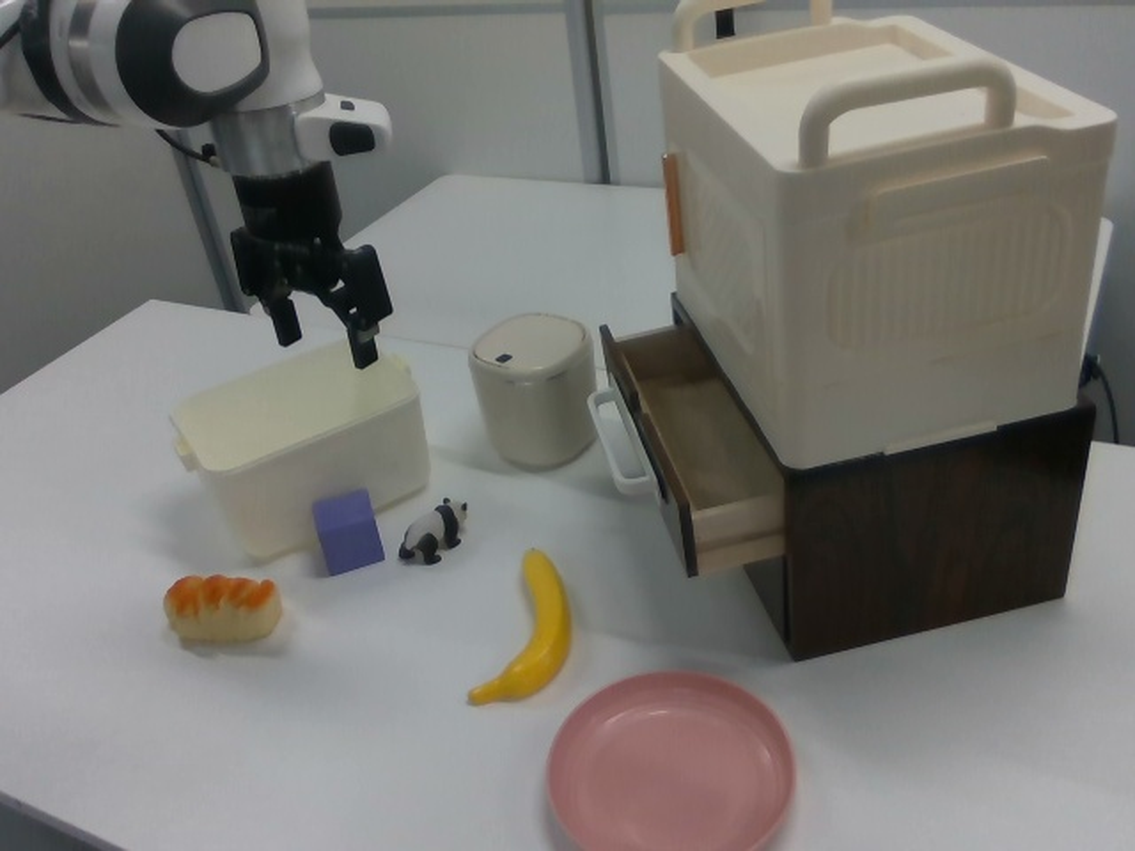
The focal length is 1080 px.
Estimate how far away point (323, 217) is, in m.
0.824
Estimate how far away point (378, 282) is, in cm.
84.1
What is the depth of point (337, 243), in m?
0.842
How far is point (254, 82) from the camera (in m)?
0.729
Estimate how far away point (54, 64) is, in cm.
68.8
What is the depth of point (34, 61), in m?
0.696
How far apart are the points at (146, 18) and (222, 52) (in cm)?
5.1
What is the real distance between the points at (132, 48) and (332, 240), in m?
0.216
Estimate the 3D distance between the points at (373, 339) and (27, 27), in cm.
32.1
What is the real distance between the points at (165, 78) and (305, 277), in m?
0.207
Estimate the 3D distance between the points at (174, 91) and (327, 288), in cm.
20.8
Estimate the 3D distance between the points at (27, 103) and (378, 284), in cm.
26.7
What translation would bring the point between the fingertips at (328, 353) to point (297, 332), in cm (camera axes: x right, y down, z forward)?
-3.3, -2.0, 2.4
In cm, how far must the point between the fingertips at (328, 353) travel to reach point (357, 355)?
5.2
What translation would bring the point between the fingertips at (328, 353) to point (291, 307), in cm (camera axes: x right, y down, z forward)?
-3.5, -4.0, 1.3
